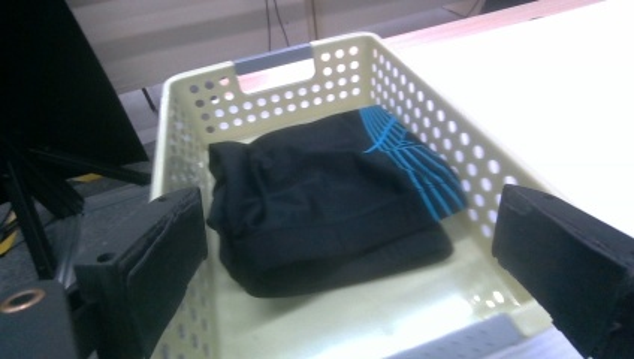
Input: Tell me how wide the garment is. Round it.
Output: about 17 cm
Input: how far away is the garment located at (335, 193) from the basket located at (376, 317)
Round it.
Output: about 9 cm
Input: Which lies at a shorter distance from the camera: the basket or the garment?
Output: the basket
